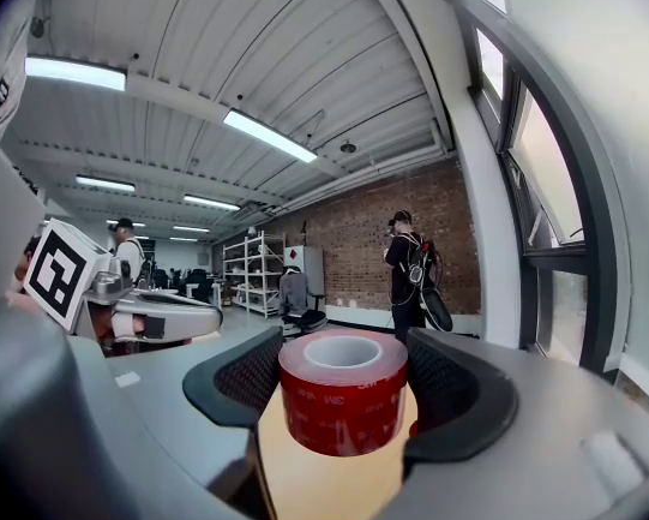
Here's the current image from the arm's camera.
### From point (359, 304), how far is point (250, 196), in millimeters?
3322 mm

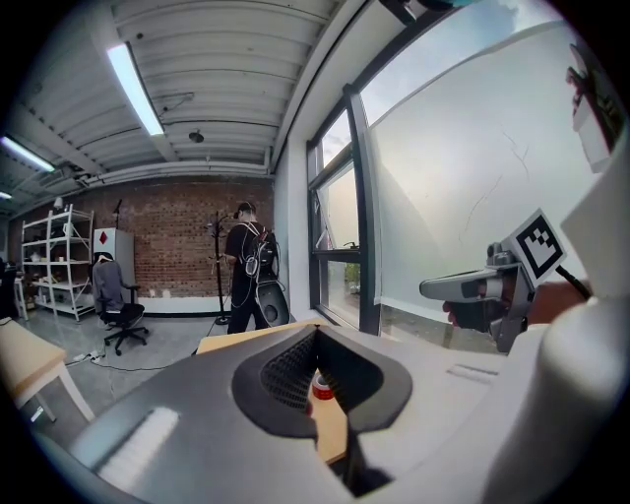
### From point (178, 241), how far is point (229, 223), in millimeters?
970 mm

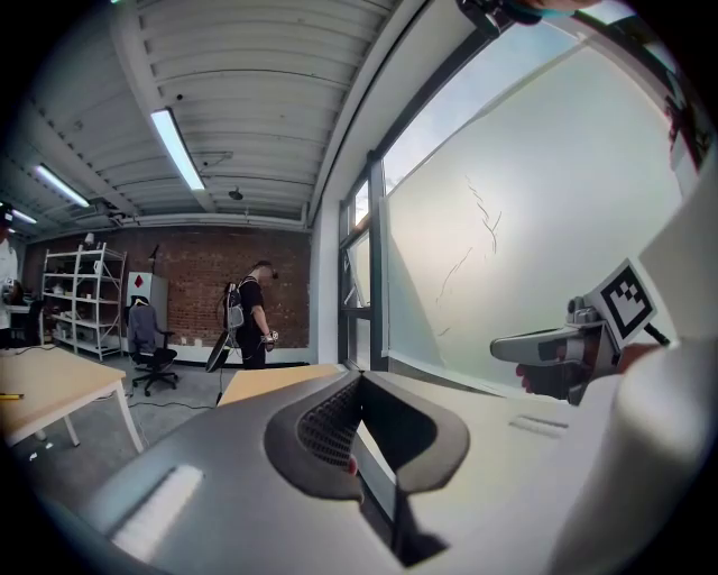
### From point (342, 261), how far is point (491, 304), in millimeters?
1779 mm

